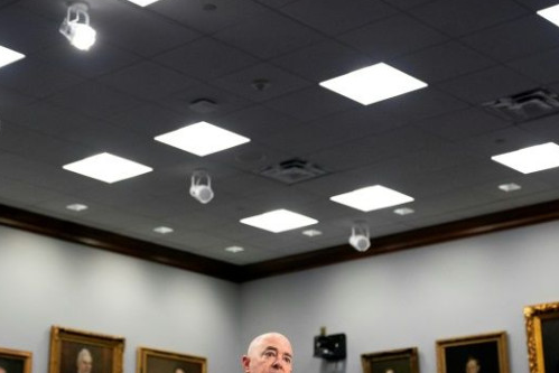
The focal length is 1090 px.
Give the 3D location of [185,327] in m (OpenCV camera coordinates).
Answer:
(-1.57, 2.35, 18.10)

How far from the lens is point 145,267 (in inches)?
697

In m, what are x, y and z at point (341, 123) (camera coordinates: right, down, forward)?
(0.70, -0.72, 12.49)

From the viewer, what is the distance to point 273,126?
12.6 metres

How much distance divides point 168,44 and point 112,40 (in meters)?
0.53

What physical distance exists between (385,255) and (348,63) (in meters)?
7.05

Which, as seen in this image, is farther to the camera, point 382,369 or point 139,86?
point 382,369

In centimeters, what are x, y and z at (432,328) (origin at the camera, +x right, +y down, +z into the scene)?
(233, 216, 1665)

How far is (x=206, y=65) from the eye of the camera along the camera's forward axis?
10929 mm

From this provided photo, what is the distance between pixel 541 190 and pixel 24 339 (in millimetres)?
7597

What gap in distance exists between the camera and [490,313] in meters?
16.1

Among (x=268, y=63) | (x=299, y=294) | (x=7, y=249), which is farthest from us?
(x=299, y=294)

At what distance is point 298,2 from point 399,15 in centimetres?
95

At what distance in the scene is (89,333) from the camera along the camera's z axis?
645 inches

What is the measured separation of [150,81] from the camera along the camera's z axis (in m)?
11.3

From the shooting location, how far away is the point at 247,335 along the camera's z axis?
1916cm

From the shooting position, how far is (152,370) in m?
17.3

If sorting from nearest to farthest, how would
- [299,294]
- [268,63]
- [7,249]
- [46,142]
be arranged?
1. [268,63]
2. [46,142]
3. [7,249]
4. [299,294]

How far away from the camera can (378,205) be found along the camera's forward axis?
51.6 ft

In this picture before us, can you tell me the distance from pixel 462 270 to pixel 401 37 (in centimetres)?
694

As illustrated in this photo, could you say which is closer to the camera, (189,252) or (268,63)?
(268,63)

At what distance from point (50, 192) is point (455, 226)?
20.0 feet

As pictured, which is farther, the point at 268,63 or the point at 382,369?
the point at 382,369
